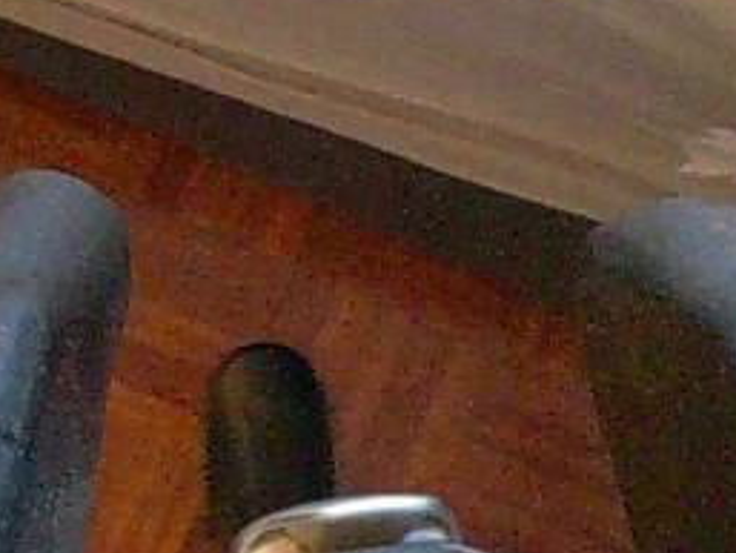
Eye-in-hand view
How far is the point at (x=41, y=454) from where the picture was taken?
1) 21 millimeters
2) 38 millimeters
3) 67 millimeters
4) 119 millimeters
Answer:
3
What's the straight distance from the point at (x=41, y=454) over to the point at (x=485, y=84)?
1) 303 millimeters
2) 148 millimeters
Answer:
1
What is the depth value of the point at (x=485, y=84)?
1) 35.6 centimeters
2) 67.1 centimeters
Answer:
1
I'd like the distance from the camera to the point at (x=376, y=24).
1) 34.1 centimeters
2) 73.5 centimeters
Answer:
1
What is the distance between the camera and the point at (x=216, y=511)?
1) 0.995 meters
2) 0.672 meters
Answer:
2
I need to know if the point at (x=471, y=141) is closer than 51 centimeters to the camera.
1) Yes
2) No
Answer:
1
